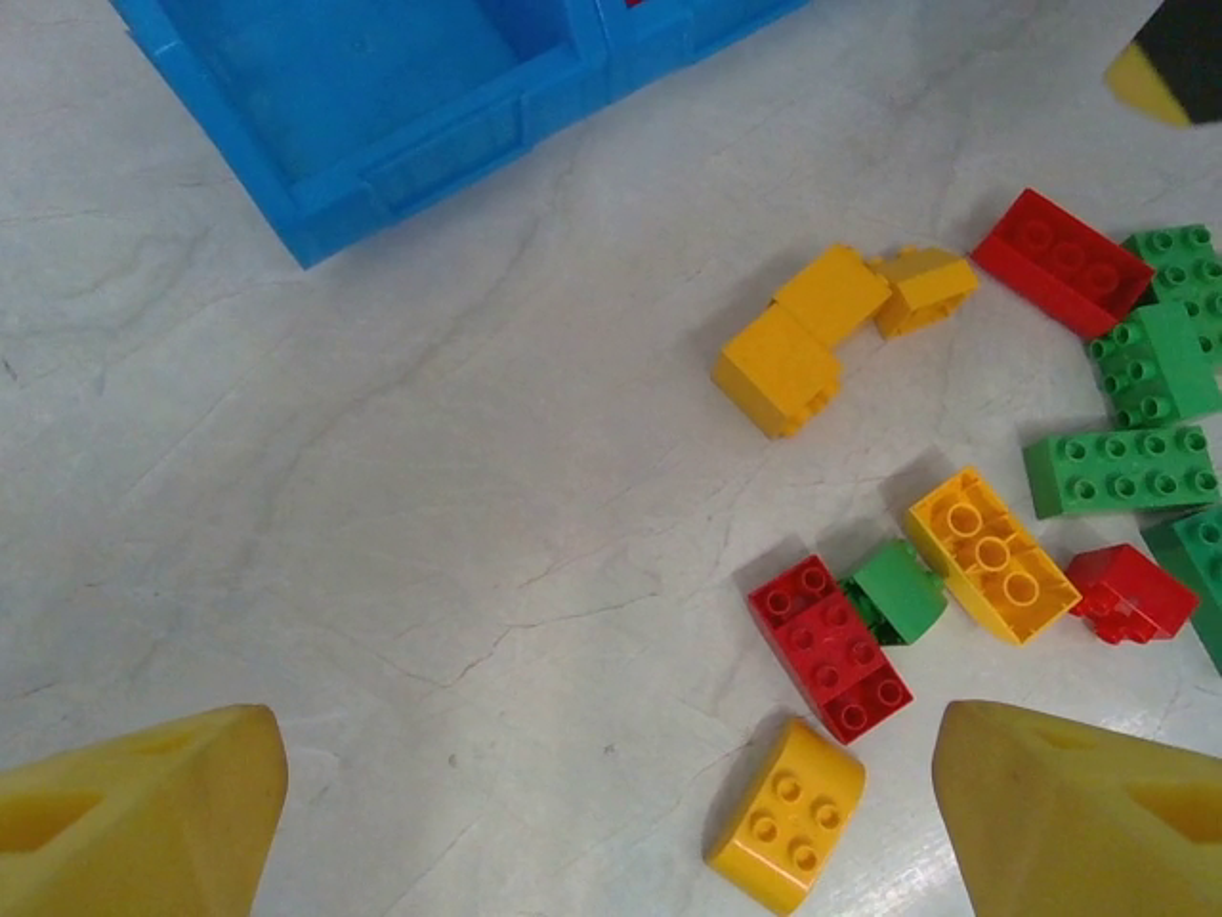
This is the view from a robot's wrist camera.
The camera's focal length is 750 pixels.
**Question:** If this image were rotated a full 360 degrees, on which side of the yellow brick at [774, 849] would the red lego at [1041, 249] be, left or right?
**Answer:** Right

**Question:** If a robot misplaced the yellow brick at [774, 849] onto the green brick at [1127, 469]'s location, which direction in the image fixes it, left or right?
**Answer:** Left

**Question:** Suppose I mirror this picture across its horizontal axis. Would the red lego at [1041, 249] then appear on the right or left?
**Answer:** Right

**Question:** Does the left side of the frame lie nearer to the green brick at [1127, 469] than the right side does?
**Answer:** No

